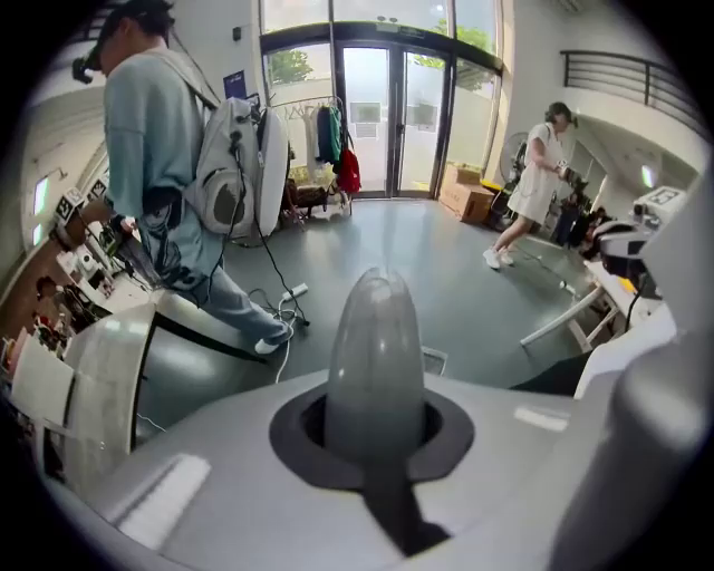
1. How far does the camera sit from pixel (312,350)? Roughly is fine. Reply in plain English.
Relative to the camera, pixel (312,350) sits at a depth of 1.0 metres.
2. Can you tell how far pixel (463,144) is from the camera? Roughly is fine. Reply in plain English.
The estimated depth of pixel (463,144) from the camera is 2.0 metres.
3. Give me the depth of pixel (325,145). Roughly is fine. Reply in plain English.
From the lens, pixel (325,145) is about 1.5 metres away.
4. Depth estimate for pixel (377,199), please. Roughly is fine. Reply in plain English.
The z-distance from the camera to pixel (377,199) is 2.6 metres.
5. Looking at this photo, what's the depth of pixel (267,367)? Roughly is fine. Reply in plain English.
Relative to the camera, pixel (267,367) sits at a depth of 0.9 metres.
6. Is it pixel (426,253) or pixel (408,221) that's closer to the camera? Reply in plain English.
In this photo, of pixel (426,253) and pixel (408,221), the one closer to the camera is pixel (426,253).
